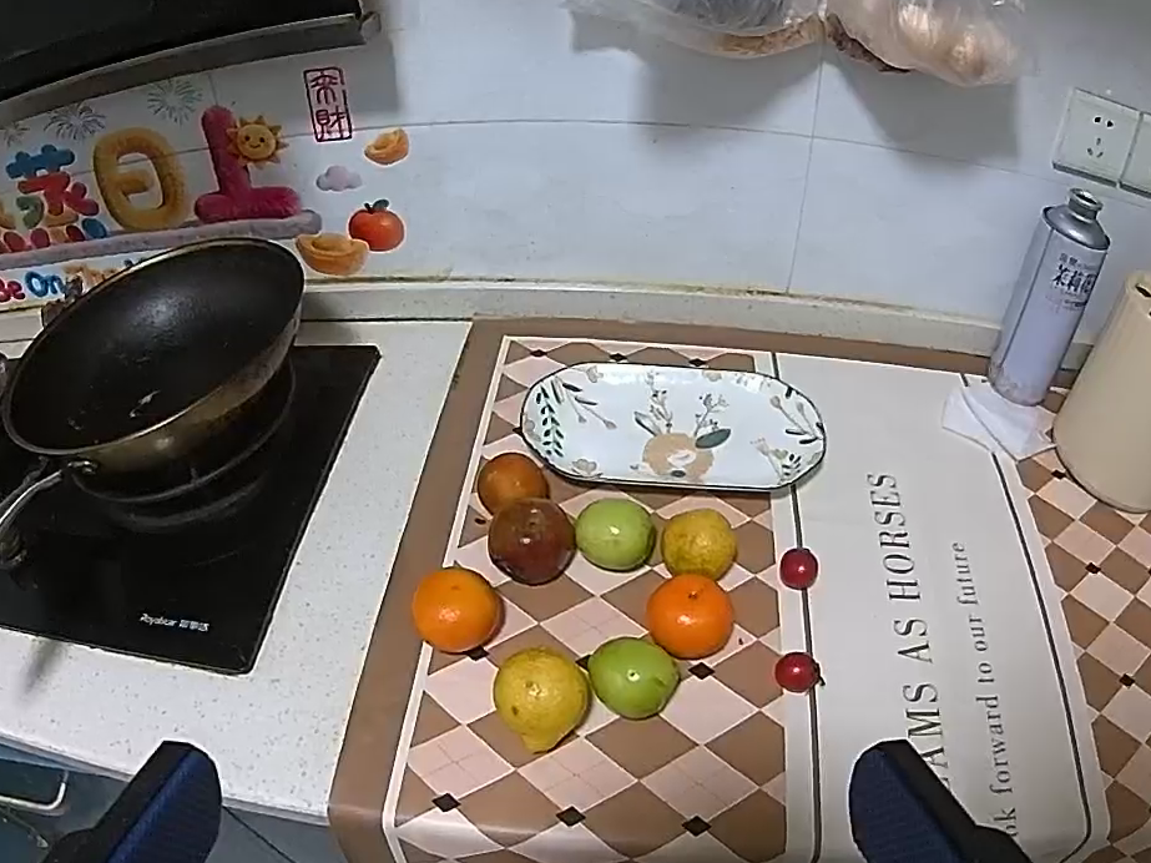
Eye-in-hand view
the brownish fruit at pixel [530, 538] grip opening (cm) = 6.6
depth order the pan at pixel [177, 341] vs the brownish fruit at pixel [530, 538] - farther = pan
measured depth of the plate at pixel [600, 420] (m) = 0.709
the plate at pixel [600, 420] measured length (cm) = 28.0
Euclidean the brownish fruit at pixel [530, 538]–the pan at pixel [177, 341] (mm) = 446
